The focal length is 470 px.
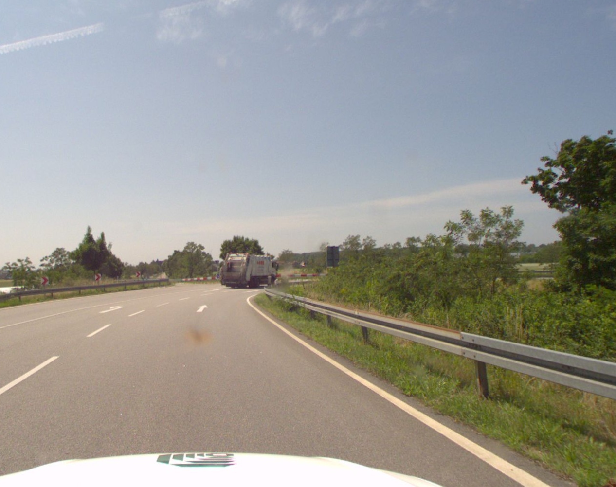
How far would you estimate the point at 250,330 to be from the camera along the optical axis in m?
12.7

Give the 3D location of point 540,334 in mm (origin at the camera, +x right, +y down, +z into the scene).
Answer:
(4238, 1778, 10450)

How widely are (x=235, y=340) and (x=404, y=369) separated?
4485 mm

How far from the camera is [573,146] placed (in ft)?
143

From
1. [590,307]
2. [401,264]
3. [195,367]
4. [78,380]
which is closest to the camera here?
[78,380]

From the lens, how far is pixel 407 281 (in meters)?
19.5

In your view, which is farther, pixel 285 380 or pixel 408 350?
pixel 408 350

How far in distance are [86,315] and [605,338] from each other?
49.6ft

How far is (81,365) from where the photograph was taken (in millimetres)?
7331

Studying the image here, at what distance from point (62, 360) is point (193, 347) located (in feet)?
9.07

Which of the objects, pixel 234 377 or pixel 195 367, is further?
pixel 195 367

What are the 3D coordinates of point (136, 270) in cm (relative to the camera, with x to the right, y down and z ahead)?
(-1703, 253, 4386)

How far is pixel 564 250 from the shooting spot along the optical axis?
1494 inches

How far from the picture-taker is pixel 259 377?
6.92 meters

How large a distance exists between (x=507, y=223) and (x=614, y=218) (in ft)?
70.8

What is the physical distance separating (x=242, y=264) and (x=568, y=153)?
1104 inches

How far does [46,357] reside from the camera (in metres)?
7.84

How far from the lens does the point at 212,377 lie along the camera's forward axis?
6.78 m

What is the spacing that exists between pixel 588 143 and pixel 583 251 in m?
10.8

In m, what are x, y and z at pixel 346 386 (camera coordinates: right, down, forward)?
(0.44, 1.91, 6.61)

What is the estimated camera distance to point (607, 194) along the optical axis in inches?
1876

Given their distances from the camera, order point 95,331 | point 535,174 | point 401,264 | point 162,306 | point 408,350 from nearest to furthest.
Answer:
point 408,350 < point 95,331 < point 401,264 < point 162,306 < point 535,174

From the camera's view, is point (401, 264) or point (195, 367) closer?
point (195, 367)
